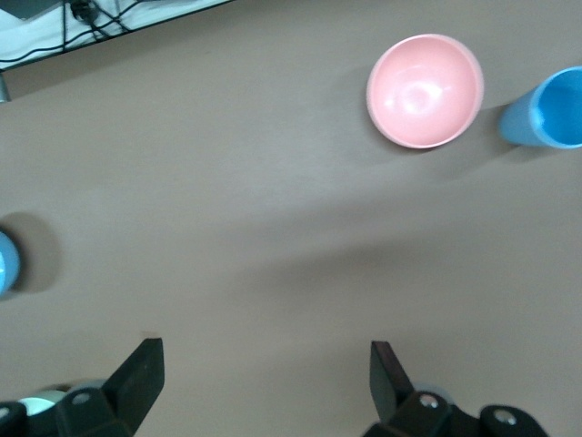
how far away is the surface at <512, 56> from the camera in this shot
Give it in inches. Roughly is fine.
18 inches.
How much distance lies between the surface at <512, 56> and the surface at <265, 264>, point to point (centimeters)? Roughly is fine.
I get 44 centimeters.
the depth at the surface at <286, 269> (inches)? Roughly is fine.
I'd estimate 21 inches.
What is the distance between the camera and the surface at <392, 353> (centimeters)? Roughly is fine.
It's 14 centimeters away.
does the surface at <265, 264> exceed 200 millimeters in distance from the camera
Yep
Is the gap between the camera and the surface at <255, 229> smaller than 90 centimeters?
Yep
